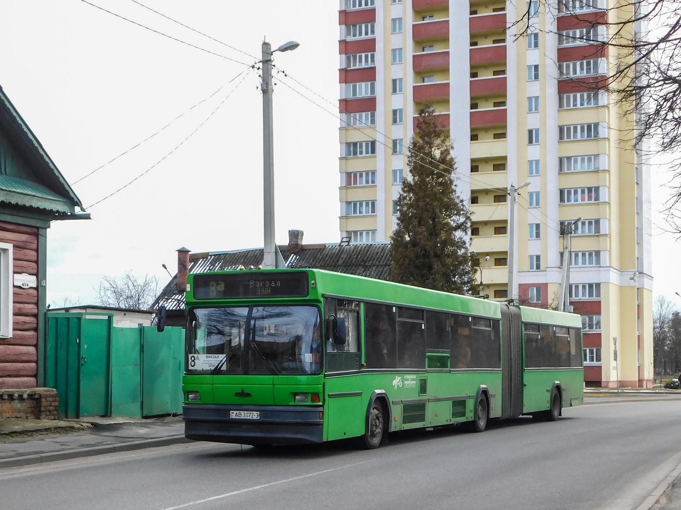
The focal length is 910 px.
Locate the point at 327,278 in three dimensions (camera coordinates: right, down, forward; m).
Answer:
(-0.20, 0.36, 14.27)

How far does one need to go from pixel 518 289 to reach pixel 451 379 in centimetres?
5588

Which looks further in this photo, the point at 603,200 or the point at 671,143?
the point at 603,200

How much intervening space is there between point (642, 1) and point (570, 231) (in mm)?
39484

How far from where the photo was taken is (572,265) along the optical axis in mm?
73062

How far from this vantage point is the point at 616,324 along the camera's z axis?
7350 cm

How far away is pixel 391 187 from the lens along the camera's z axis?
79.7 meters

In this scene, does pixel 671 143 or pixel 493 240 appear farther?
pixel 493 240

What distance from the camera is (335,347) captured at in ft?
46.3

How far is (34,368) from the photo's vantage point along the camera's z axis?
720 inches

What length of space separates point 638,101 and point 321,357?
5.85 meters

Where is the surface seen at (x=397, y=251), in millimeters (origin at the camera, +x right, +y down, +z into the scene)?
(2289, -128, 36938)

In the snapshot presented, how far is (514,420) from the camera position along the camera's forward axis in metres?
26.0

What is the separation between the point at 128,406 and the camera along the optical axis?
1969cm

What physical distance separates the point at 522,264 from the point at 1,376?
200ft

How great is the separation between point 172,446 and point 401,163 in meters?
64.4

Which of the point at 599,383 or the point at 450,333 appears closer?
the point at 450,333

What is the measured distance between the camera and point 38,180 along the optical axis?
18922 millimetres

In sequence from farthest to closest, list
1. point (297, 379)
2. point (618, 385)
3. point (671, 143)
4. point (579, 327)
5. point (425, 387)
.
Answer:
point (618, 385), point (579, 327), point (425, 387), point (297, 379), point (671, 143)

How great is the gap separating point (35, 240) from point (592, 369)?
197 feet

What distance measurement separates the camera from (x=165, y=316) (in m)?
15.4

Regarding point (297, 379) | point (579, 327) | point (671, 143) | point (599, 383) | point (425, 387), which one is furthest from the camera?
point (599, 383)

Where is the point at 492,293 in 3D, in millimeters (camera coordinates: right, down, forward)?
(12823, 3262, 77125)
